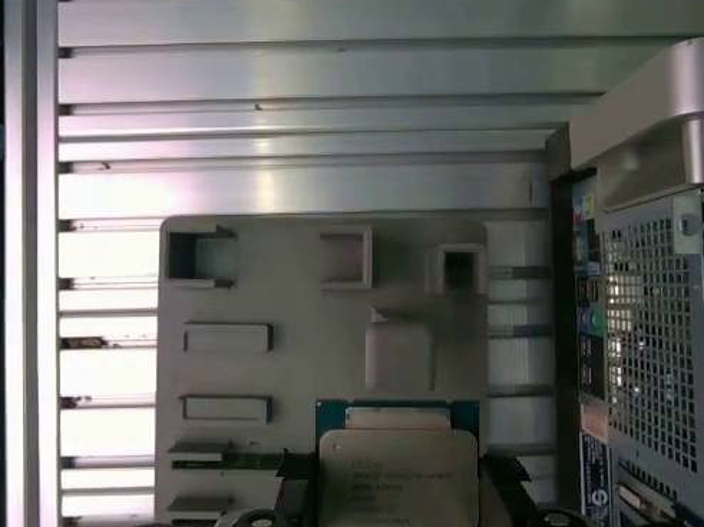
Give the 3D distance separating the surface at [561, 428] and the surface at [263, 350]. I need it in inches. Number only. 7.8
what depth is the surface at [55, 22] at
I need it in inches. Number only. 15.4
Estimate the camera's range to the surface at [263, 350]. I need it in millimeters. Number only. 364
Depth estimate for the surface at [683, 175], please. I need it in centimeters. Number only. 23.1
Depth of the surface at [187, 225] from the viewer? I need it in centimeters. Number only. 34.2
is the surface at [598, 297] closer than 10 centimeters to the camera no
